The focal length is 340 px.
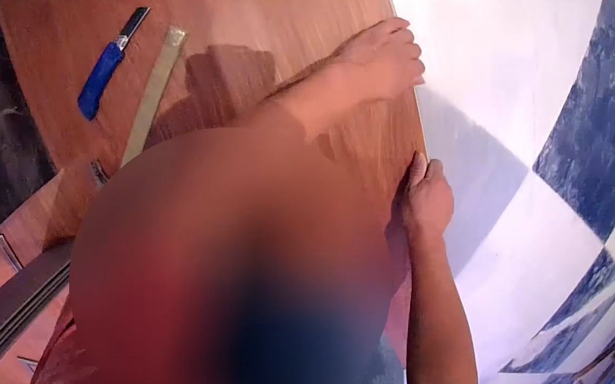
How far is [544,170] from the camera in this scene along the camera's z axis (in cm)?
60.9

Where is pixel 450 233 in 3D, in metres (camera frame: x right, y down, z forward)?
(0.305, 0.088, 0.663)

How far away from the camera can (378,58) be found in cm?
38.3

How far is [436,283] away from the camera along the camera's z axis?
1.392ft

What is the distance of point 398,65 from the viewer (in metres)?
0.389

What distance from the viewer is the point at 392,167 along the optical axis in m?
0.519

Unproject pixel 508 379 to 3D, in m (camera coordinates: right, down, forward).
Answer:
(0.878, 0.796, 1.079)

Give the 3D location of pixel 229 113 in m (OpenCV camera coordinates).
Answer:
(-0.116, -0.117, 0.480)

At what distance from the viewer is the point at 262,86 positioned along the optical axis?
18.58 inches

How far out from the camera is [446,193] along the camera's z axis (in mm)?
493

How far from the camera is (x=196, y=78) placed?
1.476ft

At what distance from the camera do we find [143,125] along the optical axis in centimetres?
44.6
